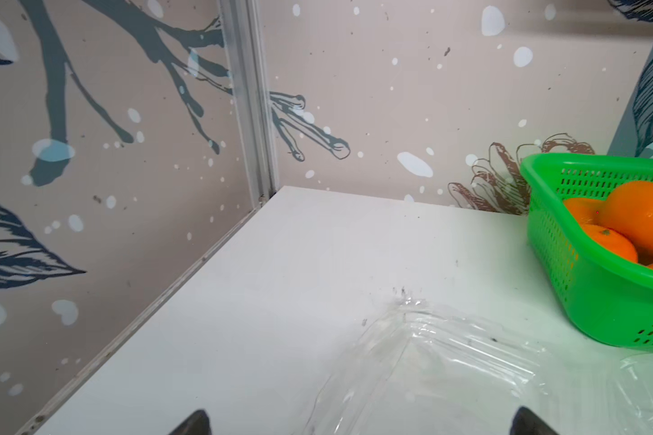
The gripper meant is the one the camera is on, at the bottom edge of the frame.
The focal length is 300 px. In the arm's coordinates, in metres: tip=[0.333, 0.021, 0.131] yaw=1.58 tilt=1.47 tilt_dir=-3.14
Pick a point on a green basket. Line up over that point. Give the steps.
Green basket: pixel (638, 308)
Going straight down, the gripper lands: below the image
Offset right in the image ≈ 0.224 m
Offset up in the image ≈ 0.125 m
Image right, in the arm's axes = (cos(yaw), sin(yaw)) = (cos(1.58), sin(1.58)) = (-0.009, 1.000)
Image up, in the arm's axes = (-sin(yaw), cos(yaw)) = (-1.000, -0.009)
Move = offset right · image right + offset up · image up = 0.224 · (-0.009, 1.000) + 0.125 · (-1.000, -0.009) = (-0.127, 0.223) m
Goal = tip + move = (0.333, 0.021) + (-0.127, 0.223) = (0.206, 0.244) m
Distance to move = √((-0.127)² + 0.223²) = 0.257 m
Lined up already (within 0.02 m)? 0.257 ≥ 0.02, so no
